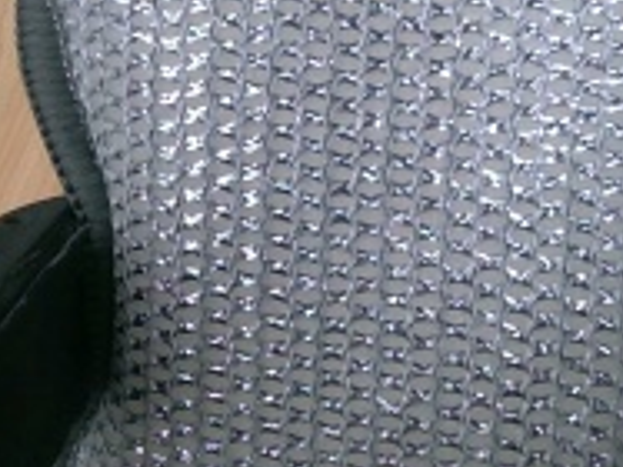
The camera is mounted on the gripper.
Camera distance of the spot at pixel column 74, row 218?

0.085 m.

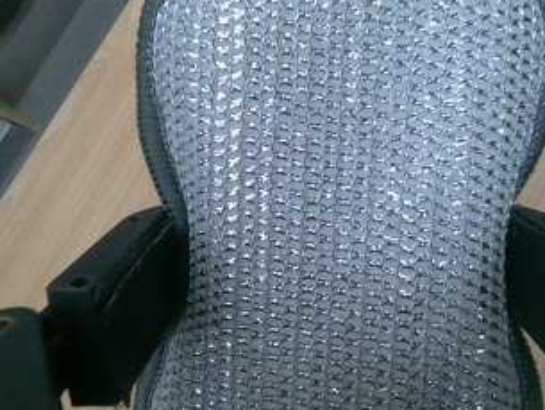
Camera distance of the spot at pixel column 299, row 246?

0.080 m.

